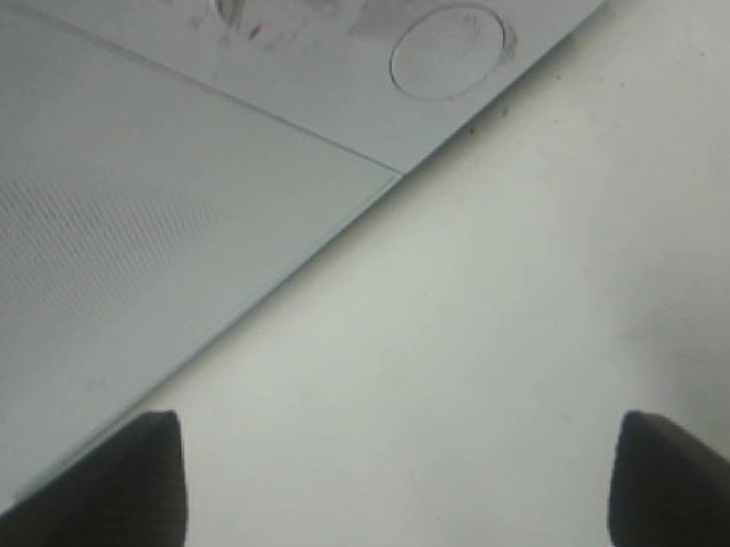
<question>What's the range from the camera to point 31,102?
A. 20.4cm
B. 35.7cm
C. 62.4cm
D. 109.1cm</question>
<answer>A</answer>
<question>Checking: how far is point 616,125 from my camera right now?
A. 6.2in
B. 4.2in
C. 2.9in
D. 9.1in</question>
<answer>D</answer>
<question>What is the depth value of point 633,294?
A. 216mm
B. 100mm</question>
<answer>A</answer>
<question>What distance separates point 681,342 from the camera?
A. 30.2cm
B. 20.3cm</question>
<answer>B</answer>
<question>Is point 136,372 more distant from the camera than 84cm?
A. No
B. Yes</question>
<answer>A</answer>
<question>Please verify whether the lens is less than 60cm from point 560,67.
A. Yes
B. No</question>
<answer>A</answer>
